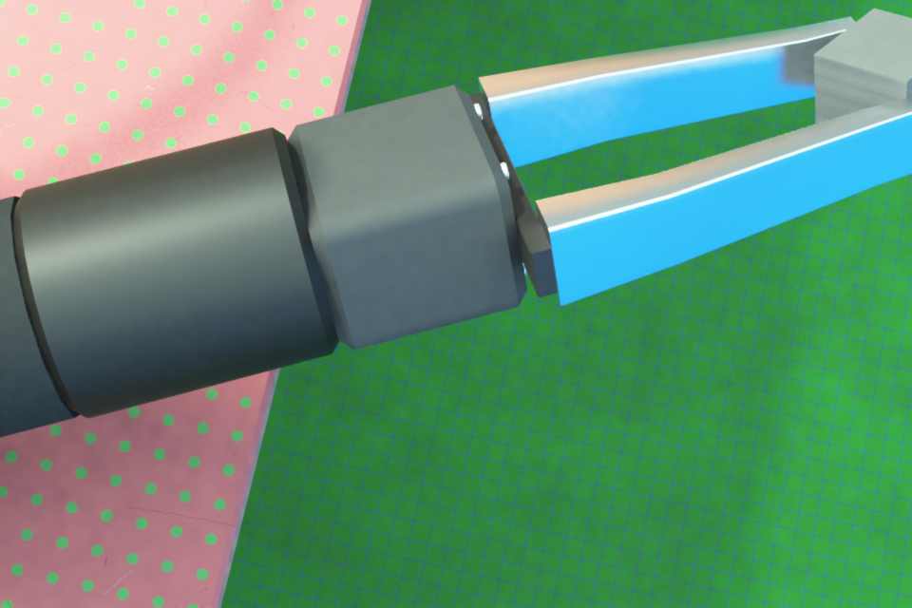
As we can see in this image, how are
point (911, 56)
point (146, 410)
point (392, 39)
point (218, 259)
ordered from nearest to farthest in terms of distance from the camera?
point (218, 259) < point (911, 56) < point (146, 410) < point (392, 39)

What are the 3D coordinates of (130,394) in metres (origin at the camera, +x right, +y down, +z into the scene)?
(-0.090, 0.025, 0.434)

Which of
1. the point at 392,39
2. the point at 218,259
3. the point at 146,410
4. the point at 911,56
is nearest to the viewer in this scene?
the point at 218,259

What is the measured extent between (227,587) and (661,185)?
77.3cm

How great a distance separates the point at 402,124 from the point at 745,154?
0.097 metres

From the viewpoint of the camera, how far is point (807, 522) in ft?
3.857

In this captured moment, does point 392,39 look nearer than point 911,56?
No

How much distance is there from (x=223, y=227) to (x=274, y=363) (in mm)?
45

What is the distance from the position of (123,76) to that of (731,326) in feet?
2.388

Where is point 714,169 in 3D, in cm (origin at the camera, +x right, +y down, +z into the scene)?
(7.0, -3.7, 42.6)

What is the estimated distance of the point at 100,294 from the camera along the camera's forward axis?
415 mm

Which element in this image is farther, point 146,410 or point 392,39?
point 392,39

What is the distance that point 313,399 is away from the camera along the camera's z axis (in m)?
1.159

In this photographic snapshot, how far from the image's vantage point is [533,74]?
18.86 inches

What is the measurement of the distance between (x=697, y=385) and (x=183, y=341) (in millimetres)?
809

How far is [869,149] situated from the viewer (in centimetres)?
43.6

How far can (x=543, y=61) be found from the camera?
122.8 centimetres

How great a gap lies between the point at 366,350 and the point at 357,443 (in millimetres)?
70

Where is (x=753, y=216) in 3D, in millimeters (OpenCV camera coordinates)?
(83, -24, 434)

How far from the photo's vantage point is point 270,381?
21.38 inches

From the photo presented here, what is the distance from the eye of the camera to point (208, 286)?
0.418m

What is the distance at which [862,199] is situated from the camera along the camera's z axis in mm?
1230
